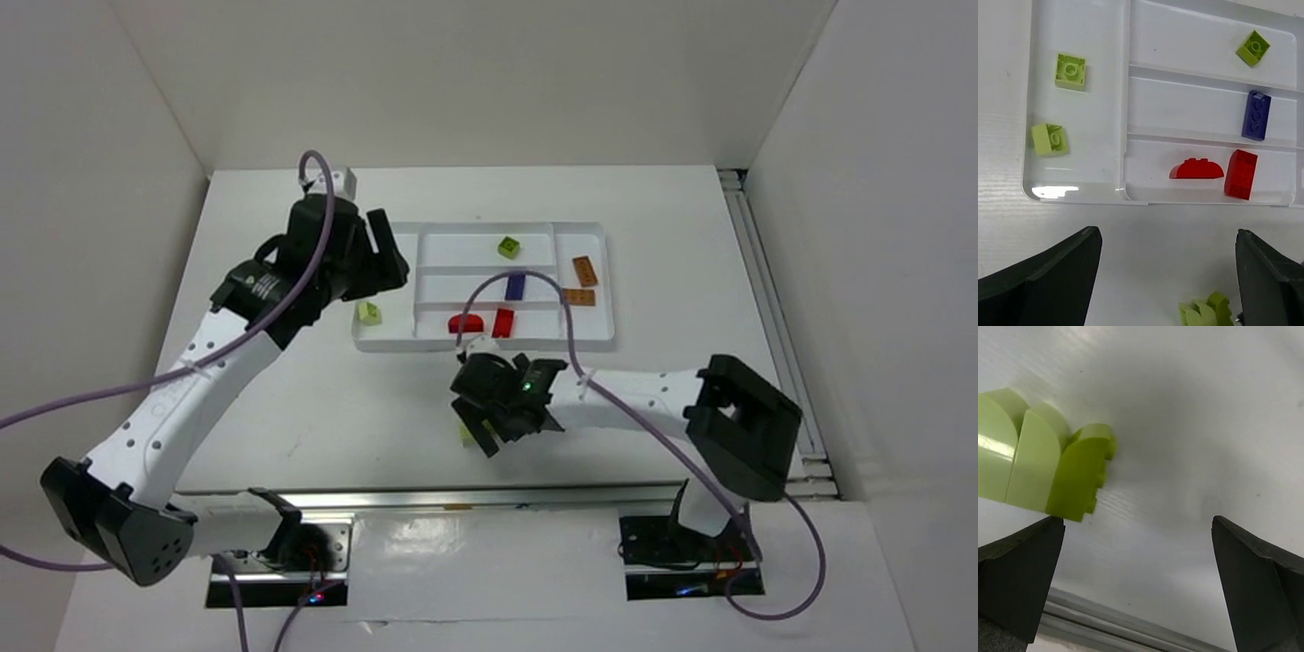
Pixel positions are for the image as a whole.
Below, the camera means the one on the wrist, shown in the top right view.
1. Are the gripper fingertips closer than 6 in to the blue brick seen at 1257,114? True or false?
false
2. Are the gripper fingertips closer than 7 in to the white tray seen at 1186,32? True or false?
false
